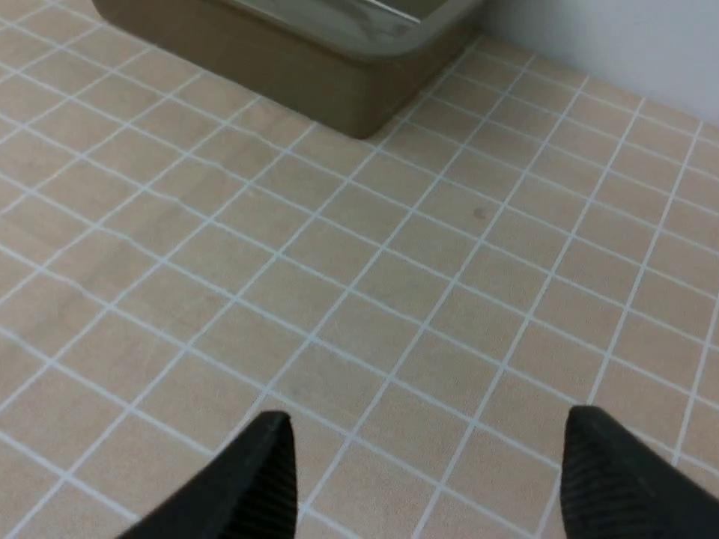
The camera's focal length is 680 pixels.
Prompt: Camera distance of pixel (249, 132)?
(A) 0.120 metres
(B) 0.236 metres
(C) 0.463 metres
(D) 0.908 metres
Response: C

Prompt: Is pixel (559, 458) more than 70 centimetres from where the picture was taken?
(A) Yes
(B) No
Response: B

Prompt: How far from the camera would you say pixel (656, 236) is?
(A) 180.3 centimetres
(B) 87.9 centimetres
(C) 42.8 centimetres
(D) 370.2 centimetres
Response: C

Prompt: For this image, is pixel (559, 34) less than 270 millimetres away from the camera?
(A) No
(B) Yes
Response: A

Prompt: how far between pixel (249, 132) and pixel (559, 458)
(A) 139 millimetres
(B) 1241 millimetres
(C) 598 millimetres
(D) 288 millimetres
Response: D

